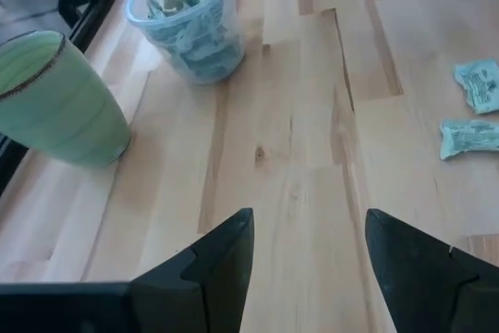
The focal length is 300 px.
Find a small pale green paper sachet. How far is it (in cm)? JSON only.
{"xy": [470, 135], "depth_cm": 21.4}
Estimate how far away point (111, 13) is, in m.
0.483
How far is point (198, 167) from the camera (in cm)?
26.4
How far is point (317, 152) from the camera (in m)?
0.245
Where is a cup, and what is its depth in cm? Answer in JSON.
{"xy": [52, 106], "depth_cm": 22.0}
